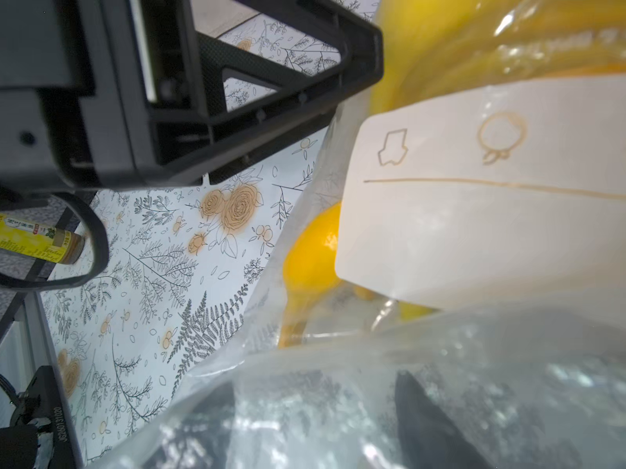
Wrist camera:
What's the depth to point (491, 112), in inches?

Depth: 2.7 in.

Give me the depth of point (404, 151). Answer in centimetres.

8.3 cm, roughly.

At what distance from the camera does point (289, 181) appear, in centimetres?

About 21.7 cm from the camera.

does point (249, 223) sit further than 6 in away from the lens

yes

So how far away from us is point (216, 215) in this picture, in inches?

Looks like 9.9 in.

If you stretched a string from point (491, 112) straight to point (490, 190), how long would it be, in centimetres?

That's roughly 2.0 cm.

